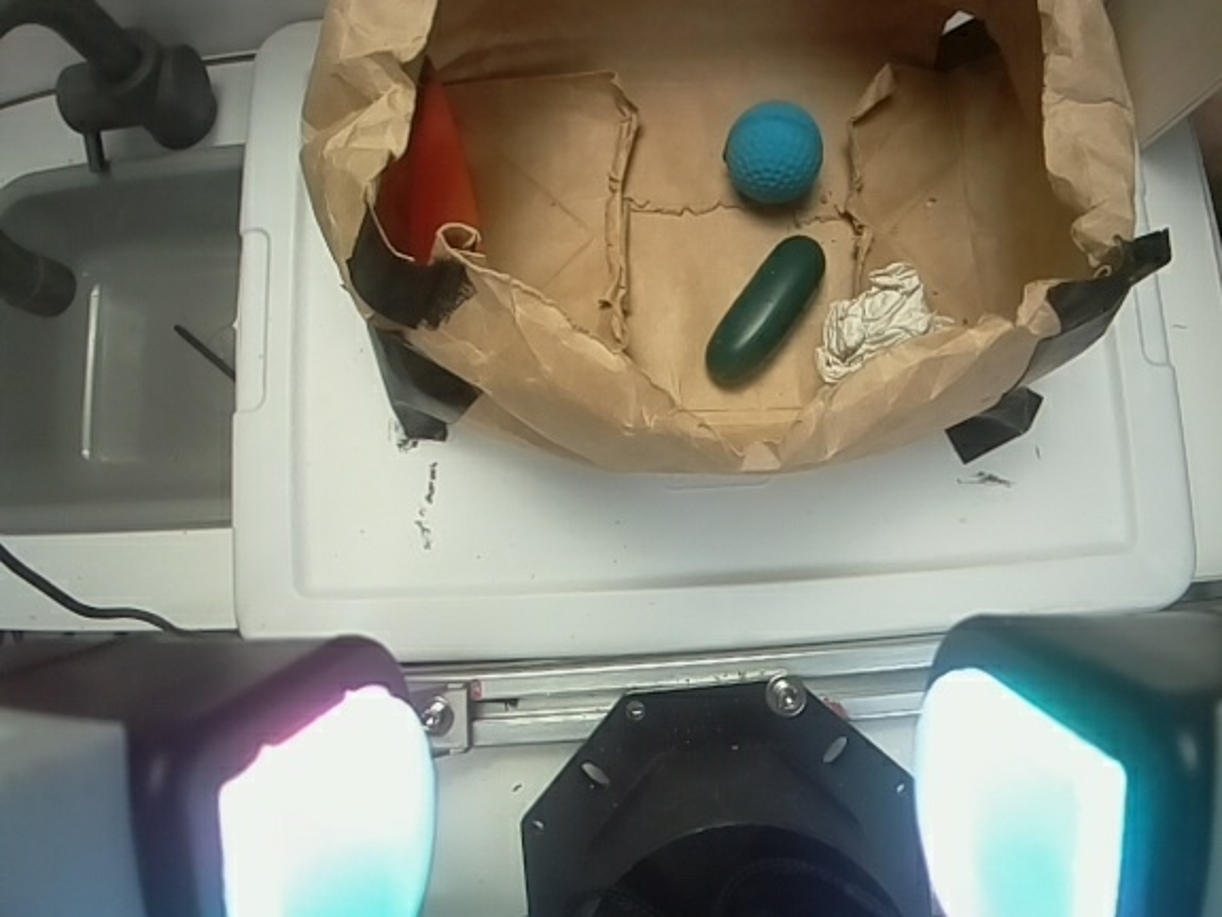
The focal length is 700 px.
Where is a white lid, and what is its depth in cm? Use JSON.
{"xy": [701, 533], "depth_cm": 30.0}
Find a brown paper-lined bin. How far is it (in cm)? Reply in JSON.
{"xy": [554, 406], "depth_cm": 18.5}
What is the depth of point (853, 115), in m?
0.297
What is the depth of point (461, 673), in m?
0.295
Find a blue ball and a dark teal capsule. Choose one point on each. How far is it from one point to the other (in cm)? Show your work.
Blue ball: pixel (775, 149), depth: about 28.0 cm
Dark teal capsule: pixel (764, 308), depth: about 29.2 cm
Offset in the image plane: about 6.3 cm
Depth offset = 29.2 - 28.0 = 1.2 cm
Distance = sqrt(offset in the image plane^2 + depth offset^2) = sqrt(6.3^2 + 1.2^2) = 6.4 cm
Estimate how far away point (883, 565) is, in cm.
29.7
